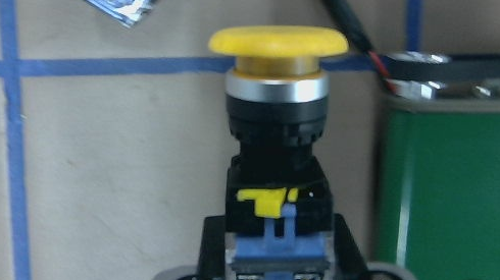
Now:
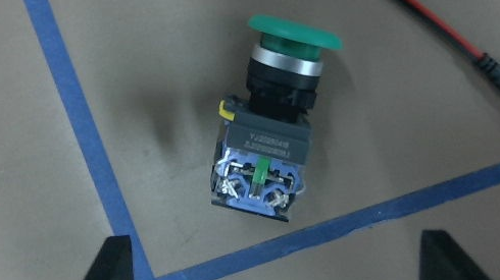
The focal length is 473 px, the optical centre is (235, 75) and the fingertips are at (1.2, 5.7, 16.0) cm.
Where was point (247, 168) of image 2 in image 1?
out of view
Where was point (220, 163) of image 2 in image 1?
out of view
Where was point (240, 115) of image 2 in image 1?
out of view
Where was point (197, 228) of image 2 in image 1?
[64, 29]
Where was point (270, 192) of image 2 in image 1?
[121, 2]
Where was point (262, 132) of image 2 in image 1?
out of view
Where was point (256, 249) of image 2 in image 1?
[104, 62]
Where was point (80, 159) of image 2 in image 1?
out of view
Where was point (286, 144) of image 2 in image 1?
out of view
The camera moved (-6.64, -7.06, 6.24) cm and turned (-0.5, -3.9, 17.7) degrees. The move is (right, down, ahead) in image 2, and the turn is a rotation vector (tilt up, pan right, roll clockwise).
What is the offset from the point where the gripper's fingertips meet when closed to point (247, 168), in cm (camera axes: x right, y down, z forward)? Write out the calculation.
Match in image 1: out of view, so can't triangulate
Estimated depth ≈ 18.9 cm
Right of the camera = (x - centre x) × depth / focal length = (247 - 235) × 18.9 / 473 = 0.5 cm
Down from the camera = (y - centre y) × depth / focal length = (168 - 75) × 18.9 / 473 = 3.7 cm
Offset = (right, down, depth) - fingertips = (0.5, 3.7, 18.9) - (1.2, 5.7, 16.0) = (-0.7, -2.0, 2.9) cm
Between the fingers? no
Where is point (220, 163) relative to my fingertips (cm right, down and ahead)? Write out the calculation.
Match in image 1: out of view, so can't triangulate
Estimated depth ≈ 18.9 cm
Right of the camera = (x - centre x) × depth / focal length = (220 - 235) × 18.9 / 473 = -0.6 cm
Down from the camera = (y - centre y) × depth / focal length = (163 - 75) × 18.9 / 473 = 3.5 cm
Offset = (right, down, depth) - fingertips = (-0.6, 3.5, 18.9) - (1.2, 5.7, 16.0) = (-1.8, -2.2, 2.9) cm
Between the fingers? no
